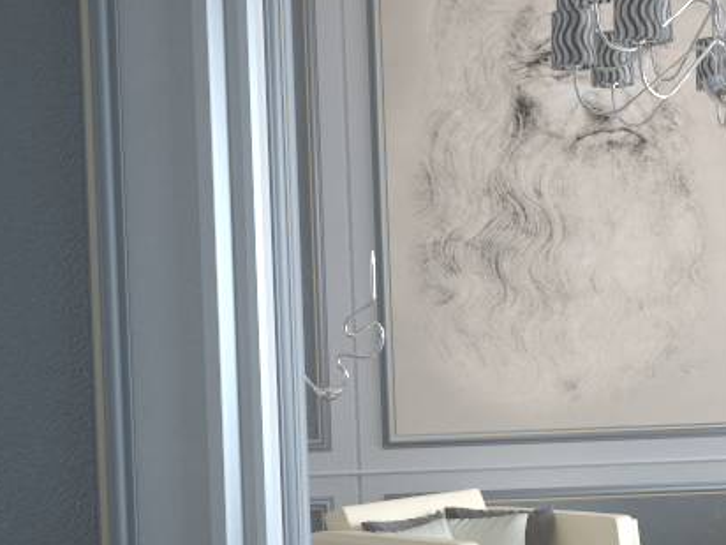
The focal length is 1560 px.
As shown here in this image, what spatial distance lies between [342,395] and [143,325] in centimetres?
365

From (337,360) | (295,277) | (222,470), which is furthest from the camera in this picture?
(337,360)

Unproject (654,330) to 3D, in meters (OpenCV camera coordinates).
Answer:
(1.00, 0.20, 5.29)

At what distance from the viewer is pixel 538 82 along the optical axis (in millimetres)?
5341

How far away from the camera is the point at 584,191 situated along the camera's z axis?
5318 millimetres

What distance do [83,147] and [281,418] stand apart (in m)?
0.37

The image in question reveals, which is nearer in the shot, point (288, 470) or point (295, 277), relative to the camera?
point (288, 470)

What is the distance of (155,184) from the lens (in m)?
1.72

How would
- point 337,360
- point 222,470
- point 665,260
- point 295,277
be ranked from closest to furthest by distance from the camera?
point 222,470 < point 295,277 < point 337,360 < point 665,260

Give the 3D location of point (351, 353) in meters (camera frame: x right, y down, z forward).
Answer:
(-0.03, 0.25, 4.83)

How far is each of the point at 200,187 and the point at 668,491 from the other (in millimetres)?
3837

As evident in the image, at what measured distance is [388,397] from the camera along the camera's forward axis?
5318 mm

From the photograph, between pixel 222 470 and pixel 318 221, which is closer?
pixel 222 470

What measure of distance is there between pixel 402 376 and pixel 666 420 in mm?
918

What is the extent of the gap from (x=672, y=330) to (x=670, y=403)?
248 millimetres

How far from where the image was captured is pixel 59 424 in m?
1.71

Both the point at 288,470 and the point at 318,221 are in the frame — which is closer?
the point at 288,470

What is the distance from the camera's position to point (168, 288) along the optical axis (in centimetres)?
171

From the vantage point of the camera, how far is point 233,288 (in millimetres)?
1723

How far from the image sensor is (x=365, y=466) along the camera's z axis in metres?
5.33

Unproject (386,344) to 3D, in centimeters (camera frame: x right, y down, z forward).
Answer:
(8, 25, 533)

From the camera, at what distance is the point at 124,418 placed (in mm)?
1705

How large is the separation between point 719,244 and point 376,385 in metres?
1.27
